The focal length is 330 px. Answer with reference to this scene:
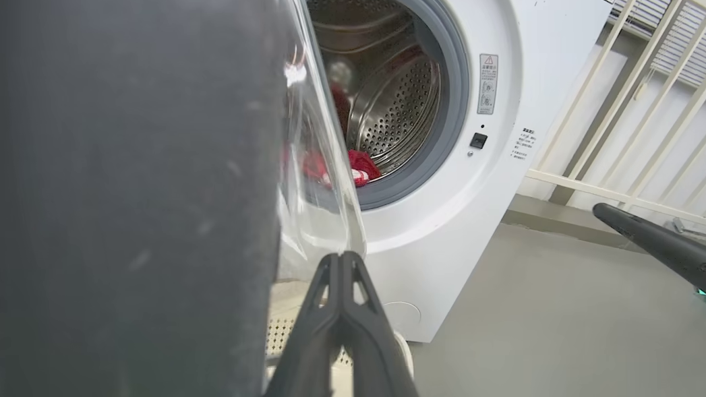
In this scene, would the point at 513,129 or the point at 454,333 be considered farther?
the point at 454,333

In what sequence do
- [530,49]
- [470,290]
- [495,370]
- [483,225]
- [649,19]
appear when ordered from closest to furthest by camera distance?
[530,49] < [483,225] < [495,370] < [470,290] < [649,19]

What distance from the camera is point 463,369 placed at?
2.235 feet

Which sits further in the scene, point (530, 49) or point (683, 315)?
point (683, 315)

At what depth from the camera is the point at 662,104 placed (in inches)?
49.16

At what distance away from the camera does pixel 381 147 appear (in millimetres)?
825

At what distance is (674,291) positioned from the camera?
1.191m

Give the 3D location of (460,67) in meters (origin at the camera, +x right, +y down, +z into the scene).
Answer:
(0.141, -0.172, 0.442)

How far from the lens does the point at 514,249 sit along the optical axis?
1184 millimetres

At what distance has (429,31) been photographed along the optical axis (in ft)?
1.432

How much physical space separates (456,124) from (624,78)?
1.223 meters

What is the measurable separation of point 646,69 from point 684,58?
0.132 meters

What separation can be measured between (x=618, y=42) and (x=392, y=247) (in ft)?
4.176

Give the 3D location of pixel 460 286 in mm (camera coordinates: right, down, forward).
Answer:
(194, 162, 612)

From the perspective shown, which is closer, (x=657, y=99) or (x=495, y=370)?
(x=495, y=370)

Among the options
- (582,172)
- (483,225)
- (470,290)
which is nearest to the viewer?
(483,225)

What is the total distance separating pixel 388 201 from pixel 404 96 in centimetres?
34.7

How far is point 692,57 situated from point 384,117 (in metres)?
1.261

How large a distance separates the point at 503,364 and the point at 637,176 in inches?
45.79

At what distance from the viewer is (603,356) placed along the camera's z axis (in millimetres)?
820

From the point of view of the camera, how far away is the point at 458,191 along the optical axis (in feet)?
1.746

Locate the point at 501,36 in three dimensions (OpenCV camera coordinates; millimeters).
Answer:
(188, -206, 425)

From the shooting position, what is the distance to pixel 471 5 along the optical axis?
405mm
